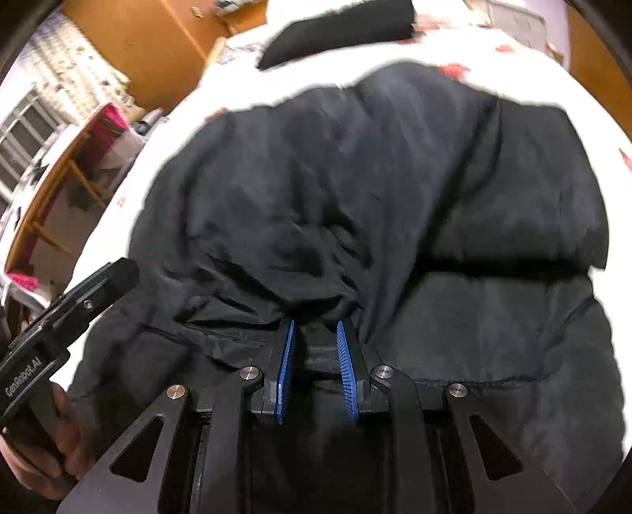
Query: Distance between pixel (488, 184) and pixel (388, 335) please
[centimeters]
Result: about 8.8 cm
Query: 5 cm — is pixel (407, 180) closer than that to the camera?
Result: no
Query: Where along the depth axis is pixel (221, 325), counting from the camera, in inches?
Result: about 5.2 in
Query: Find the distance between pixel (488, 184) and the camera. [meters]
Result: about 0.091 m
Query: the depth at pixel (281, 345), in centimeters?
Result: about 9.2 cm
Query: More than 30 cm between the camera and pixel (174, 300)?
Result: no
